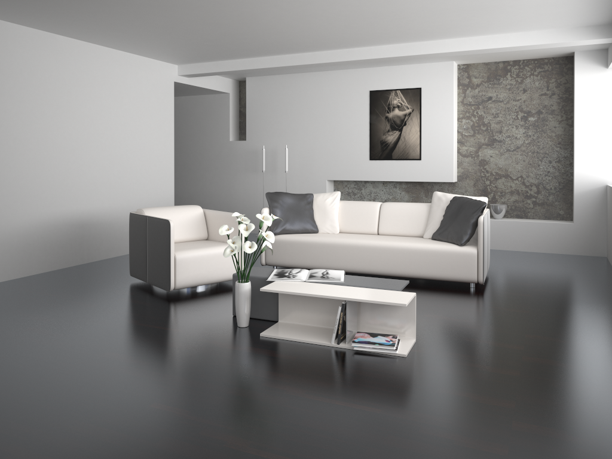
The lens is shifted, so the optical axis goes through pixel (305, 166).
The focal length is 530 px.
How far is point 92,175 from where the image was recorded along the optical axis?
6.03 meters

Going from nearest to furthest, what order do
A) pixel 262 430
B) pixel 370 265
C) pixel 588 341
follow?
pixel 262 430 < pixel 588 341 < pixel 370 265

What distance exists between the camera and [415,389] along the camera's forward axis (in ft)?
8.74

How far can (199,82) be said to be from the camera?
7838mm

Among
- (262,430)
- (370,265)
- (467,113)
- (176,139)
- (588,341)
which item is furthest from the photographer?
(176,139)

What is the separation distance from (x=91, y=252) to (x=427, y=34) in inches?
176

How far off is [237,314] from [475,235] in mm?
2612

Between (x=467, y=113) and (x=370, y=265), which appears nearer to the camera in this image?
(x=370, y=265)

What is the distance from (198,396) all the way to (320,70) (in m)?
5.84

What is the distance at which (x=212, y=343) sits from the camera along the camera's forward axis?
333cm

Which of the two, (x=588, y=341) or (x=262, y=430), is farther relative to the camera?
(x=588, y=341)

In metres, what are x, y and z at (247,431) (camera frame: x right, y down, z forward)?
(-0.25, 1.13, 2.25)

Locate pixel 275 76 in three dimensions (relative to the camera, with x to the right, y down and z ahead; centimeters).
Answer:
(-48, -140, 823)

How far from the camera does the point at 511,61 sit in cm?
703

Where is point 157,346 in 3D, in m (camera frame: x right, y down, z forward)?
(-0.93, 1.12, 3.28)

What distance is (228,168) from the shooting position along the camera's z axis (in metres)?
8.62

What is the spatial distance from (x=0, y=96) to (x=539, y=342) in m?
5.03

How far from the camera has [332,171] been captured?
7.84 m

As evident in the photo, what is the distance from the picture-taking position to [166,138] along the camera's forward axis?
23.5 feet

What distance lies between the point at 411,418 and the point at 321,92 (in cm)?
598

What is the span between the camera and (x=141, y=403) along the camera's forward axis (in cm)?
251

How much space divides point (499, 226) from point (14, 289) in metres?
5.57
